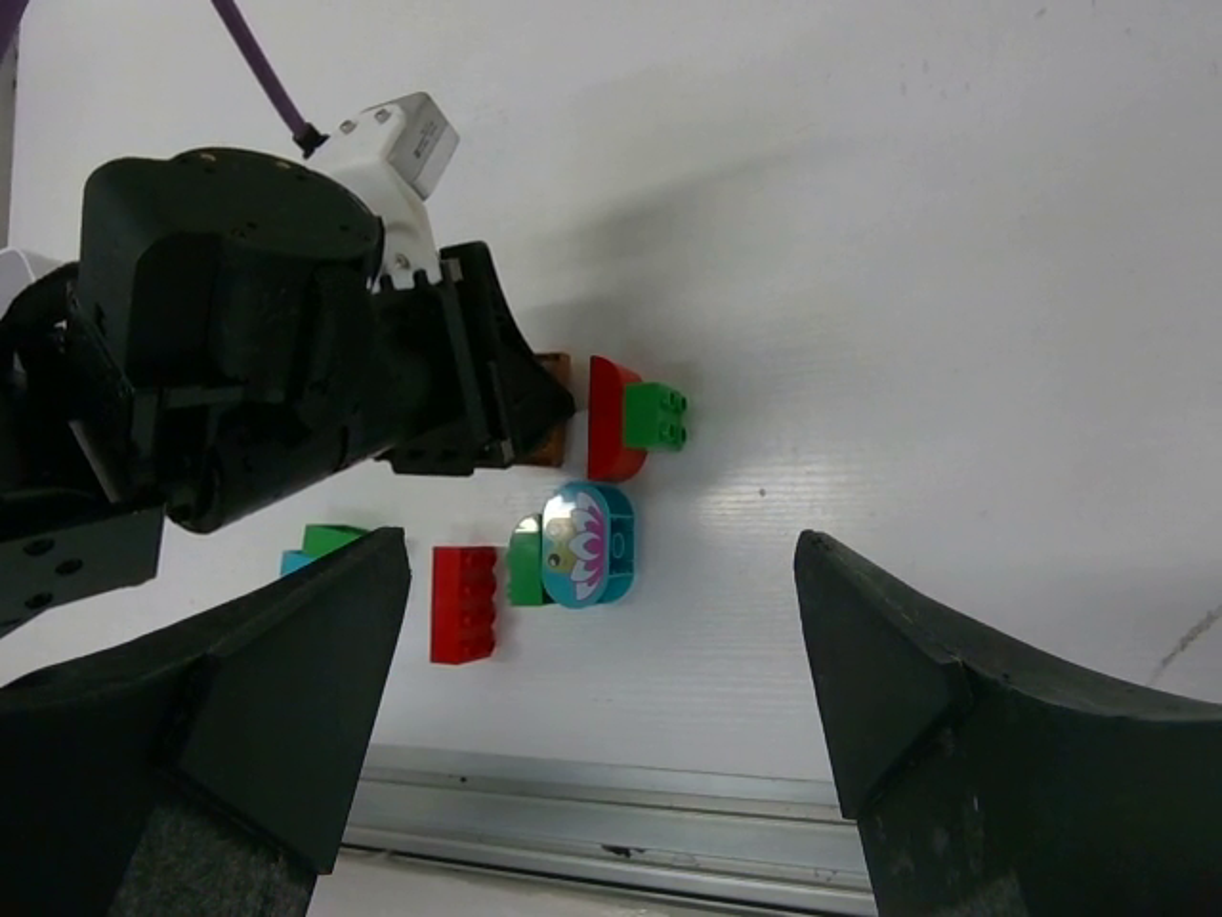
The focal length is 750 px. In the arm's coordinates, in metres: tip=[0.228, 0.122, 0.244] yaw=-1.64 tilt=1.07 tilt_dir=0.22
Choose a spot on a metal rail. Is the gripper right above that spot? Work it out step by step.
Metal rail: at (764, 812)
Spot straight below the gripper: (839, 550)
Error right in the picture ≈ -0.041 m
Error up in the picture ≈ -0.127 m
Picture right, in the arm's axes = (cos(yaw), sin(yaw)) = (cos(-1.64), sin(-1.64)) = (-0.069, -0.998)
Picture up, in the arm's axes = (-sin(yaw), cos(yaw)) = (0.998, -0.069)
Move = error right × picture right + error up × picture up = -0.041 × (-0.069, -0.998) + (-0.127) × (0.998, -0.069) = (-0.124, 0.050) m
Target = tip + move = (0.228, 0.122) + (-0.124, 0.050) = (0.104, 0.172) m
Distance to move = √((-0.124)² + 0.050²) = 0.134 m
Lined up (within 0.02 m)? 0.134 ≥ 0.02, so no
